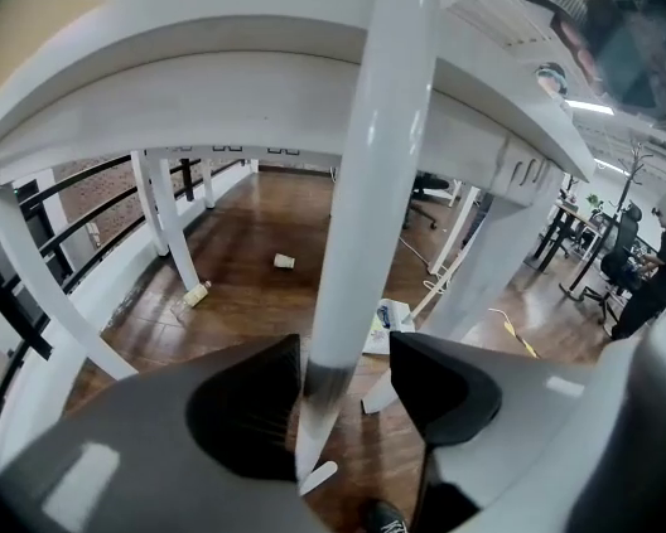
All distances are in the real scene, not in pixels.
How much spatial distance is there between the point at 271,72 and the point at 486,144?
129 millimetres

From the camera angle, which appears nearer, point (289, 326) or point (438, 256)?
point (289, 326)

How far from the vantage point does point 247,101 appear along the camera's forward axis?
6.1 cm

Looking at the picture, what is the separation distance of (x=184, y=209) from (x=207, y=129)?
1637 millimetres

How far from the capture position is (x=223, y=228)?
50.57 inches

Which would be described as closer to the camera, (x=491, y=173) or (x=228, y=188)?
(x=491, y=173)

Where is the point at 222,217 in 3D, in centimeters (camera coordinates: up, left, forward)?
(38.5, 90.7, 140.5)

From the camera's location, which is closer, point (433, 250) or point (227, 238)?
point (227, 238)

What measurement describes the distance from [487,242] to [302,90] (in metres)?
0.245

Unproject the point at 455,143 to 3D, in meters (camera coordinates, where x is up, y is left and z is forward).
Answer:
(0.071, -0.073, 0.085)

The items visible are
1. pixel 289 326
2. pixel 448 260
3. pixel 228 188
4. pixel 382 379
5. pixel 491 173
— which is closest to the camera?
pixel 491 173

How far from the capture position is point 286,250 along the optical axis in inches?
47.08

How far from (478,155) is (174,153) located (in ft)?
1.880

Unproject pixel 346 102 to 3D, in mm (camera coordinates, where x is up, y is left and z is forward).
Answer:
(73, -5, 67)

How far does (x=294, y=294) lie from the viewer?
926 millimetres

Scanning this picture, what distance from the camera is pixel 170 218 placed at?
0.588 meters

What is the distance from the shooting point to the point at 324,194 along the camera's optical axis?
84.02 inches

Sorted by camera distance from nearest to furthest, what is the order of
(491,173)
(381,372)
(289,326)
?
1. (491,173)
2. (381,372)
3. (289,326)

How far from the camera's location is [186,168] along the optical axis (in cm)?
120.4

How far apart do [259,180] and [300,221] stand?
1269 millimetres

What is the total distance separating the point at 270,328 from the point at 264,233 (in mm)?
766

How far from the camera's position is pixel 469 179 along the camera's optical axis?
106 mm

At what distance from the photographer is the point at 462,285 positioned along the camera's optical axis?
0.765 feet
